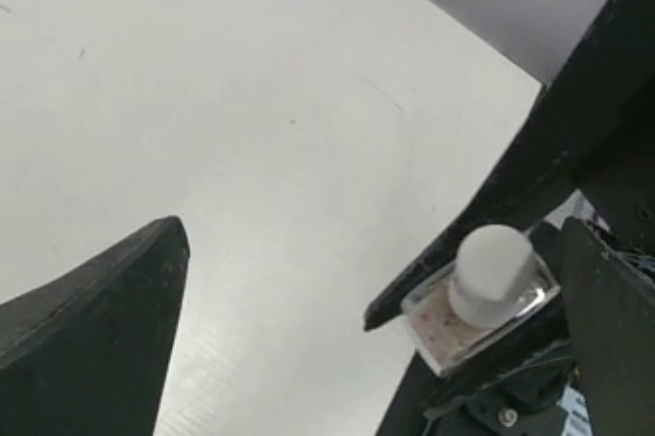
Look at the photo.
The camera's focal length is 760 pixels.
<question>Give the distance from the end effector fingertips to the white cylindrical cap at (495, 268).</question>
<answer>roughly 27 millimeters</answer>
